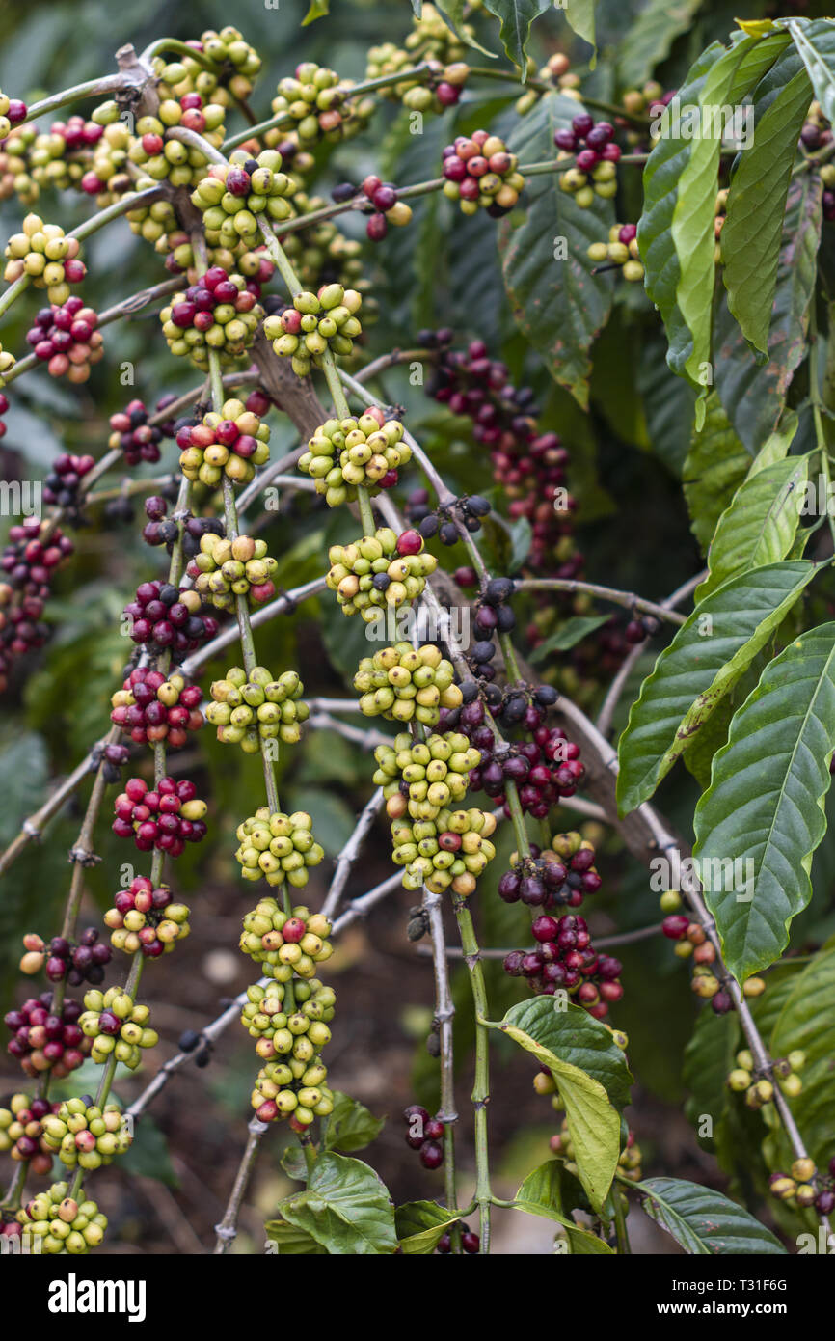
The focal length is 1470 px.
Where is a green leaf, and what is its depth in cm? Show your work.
Location: (691, 200)
Edge pixels: (670, 367), (718, 44)
Size in pixels = sqrt((718 - 670)**2 + (367 - 44)**2) = 327 px
Real size ~ 15.0 cm
Distance from the camera = focal length * real size / size in pixels = 1470 * 15.0 / 327 = 67.4 cm
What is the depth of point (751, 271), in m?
0.735
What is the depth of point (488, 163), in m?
0.813
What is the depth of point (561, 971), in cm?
72.3
